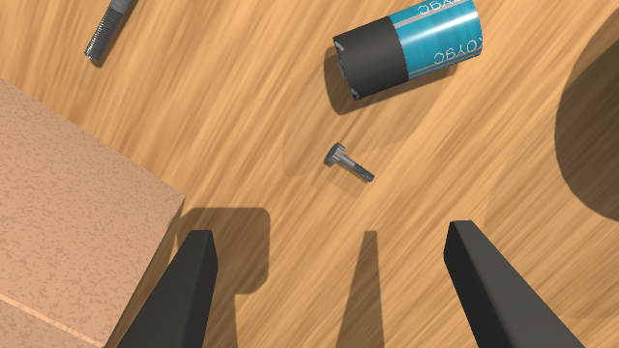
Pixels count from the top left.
For this image, determine the depth of the point at (271, 251). [centimeters] Return JSON.
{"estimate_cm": 22.1}

Determine whether the battery located at (408, 44) or the bolt located at (347, 161) is closer to the camera. Return JSON.
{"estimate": "battery"}

Is it the point at (427, 330) or the point at (498, 112) that's farther from the camera? Return JSON.
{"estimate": "point at (427, 330)"}

